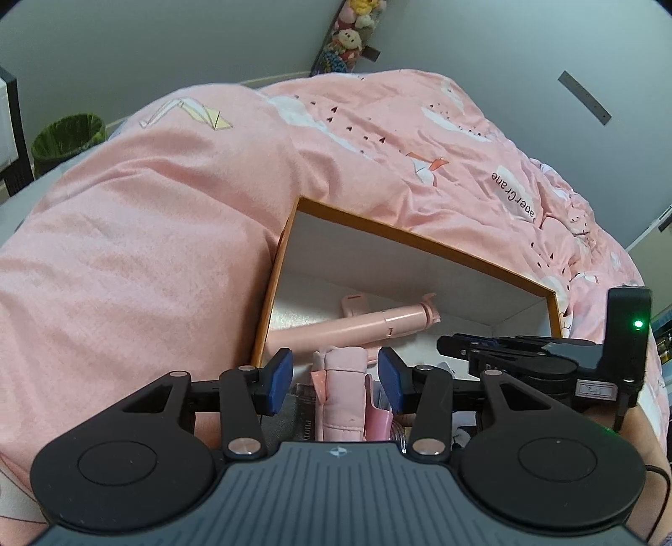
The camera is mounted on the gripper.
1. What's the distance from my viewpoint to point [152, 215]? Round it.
19 cm
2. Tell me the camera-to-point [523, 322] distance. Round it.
34 cm
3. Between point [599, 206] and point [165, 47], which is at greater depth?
point [599, 206]
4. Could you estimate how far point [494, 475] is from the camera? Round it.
5 cm
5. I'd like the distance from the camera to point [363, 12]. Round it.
148 cm
